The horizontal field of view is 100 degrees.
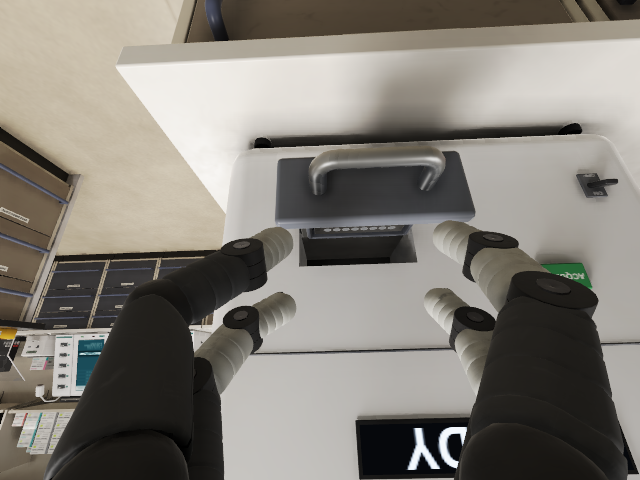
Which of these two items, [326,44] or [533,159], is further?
[533,159]

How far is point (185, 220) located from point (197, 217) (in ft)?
0.469

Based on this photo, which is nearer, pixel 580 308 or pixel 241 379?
pixel 580 308

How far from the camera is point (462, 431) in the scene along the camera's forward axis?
0.211 m

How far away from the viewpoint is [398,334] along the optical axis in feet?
0.794

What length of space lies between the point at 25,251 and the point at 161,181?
2.679 feet

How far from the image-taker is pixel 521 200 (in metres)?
0.290

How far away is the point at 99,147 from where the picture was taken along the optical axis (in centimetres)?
160.0

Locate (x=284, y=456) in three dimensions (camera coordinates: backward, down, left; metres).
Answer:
(-0.210, 0.169, 0.028)

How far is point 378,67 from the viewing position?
267mm

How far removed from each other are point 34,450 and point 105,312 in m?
1.458

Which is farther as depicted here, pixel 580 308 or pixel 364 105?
pixel 364 105

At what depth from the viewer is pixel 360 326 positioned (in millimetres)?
246

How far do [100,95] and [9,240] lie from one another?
0.907 meters

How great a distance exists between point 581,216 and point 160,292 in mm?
380

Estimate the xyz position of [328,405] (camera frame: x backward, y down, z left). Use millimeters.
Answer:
(-222, 137, -7)

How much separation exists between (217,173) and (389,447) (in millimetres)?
398

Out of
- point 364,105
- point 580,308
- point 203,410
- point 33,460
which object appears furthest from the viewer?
point 33,460

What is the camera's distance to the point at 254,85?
28.2 cm

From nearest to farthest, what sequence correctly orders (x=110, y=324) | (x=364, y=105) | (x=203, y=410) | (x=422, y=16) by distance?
(x=203, y=410), (x=364, y=105), (x=422, y=16), (x=110, y=324)

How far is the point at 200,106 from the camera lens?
0.304 meters

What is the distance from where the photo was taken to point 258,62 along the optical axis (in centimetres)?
26.0

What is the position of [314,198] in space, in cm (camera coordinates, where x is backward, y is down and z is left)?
(-17.4, -2.7, 0.4)
